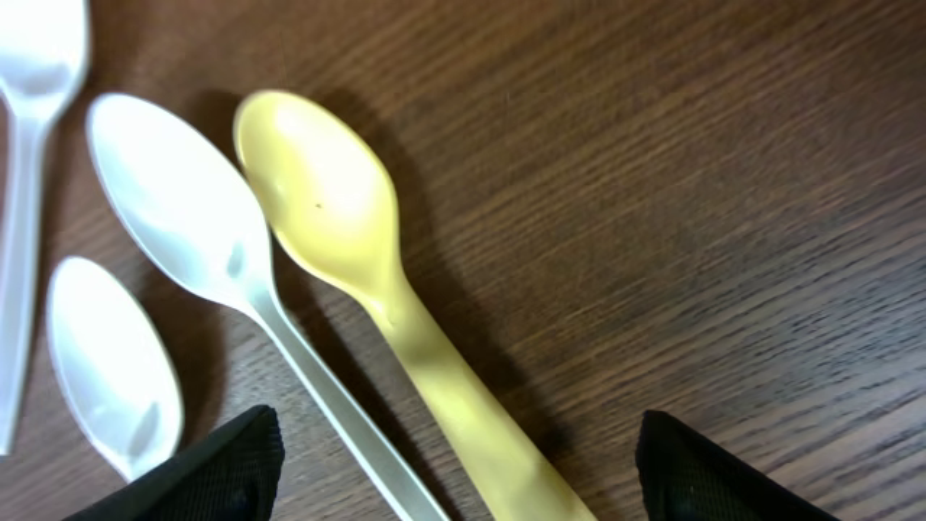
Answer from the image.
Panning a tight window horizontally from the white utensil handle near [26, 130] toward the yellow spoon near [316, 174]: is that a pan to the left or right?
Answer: Right.
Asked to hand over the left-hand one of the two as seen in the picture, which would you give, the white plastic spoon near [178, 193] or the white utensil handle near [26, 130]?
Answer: The white utensil handle.
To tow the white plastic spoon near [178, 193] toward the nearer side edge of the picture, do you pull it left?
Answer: Yes.
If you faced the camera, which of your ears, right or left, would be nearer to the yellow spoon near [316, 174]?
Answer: Right.
